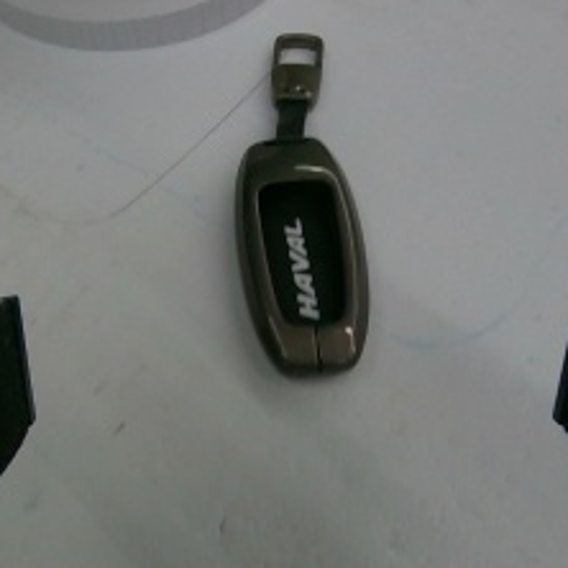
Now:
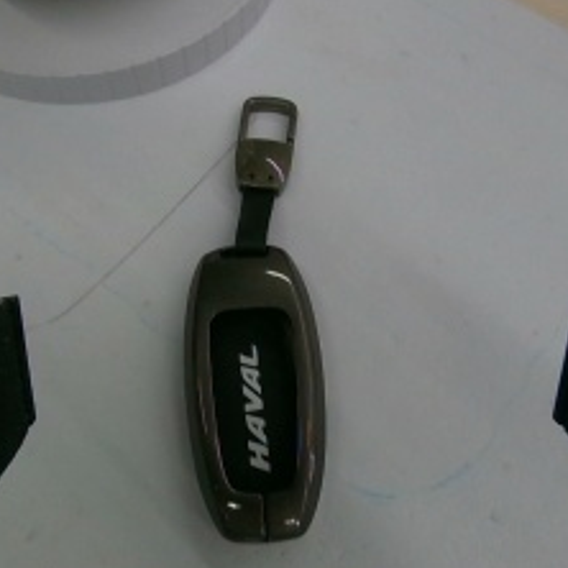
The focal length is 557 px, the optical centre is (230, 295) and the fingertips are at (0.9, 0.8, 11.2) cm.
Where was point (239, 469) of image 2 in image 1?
[291, 315]
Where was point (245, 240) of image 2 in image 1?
[285, 134]
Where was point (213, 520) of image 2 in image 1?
[270, 360]
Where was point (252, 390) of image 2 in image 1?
[297, 253]
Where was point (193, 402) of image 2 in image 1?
[246, 261]
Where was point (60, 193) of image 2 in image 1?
[115, 116]
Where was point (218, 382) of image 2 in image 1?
[268, 245]
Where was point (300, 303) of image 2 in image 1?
[338, 178]
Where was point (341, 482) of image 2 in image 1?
[385, 334]
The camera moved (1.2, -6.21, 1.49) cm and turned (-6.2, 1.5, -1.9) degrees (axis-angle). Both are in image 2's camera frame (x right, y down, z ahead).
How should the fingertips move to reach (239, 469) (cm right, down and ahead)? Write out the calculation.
In image 1: (291, 315)
Lens distortion: small
With the camera's turn undone = (291, 315) rotated by (6.2, -1.5, 1.9) degrees = (277, 256)
Disparity in y = 256 − 469 = -213 px
Pixels from centre = 256 − 295 = -39 px
Depth = (focal length × move down − pixels from centre × move ahead) ÷ disparity = (557 × (-6.21) − (-39) × 1.49) ÷ (-213) = (-3458.97 − (-58.11)) ÷ (-213) = -3400.86 ÷ (-213) = 16.0 cm
Right of the camera = (x − centre x) × depth ÷ focal length = (239 − 230) × 16.0 ÷ 557 = 0.3 cm
Down from the camera = (y − centre y) × depth ÷ focal length = (469 − 295) × 16.0 ÷ 557 = 5.0 cm
Offset = (right, down, depth) − fingertips = (0.3, 5.0, 16.0) − (0.9, 0.8, 11.2) = (-0.6, 4.2, 4.8) cm
Between the fingers? no
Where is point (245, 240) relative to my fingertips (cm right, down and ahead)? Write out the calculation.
In image 1: (285, 134)
Lens distortion: small
With the camera's turn undone = (285, 134) rotated by (6.2, -1.5, 1.9) degrees = (279, 69)
Disparity in y = 69 − 240 = -171 px
Pixels from centre = 69 − 295 = -226 px
Depth = (focal length × move down − pixels from centre × move ahead) ÷ disparity = (557 × (-6.21) − (-226) × 1.49) ÷ (-171) = (-3458.97 − (-336.74)) ÷ (-171) = -3122.23 ÷ (-171) = 18.3 cm
Right of the camera = (x − centre x) × depth ÷ focal length = (245 − 230) × 18.3 ÷ 557 = 0.5 cm
Down from the camera = (y − centre y) × depth ÷ focal length = (240 − 295) × 18.3 ÷ 557 = -1.8 cm
Offset = (right, down, depth) − fingertips = (0.5, -1.8, 18.3) − (0.9, 0.8, 11.2) = (-0.4, -2.6, 7.1) cm
Between the fingers? no
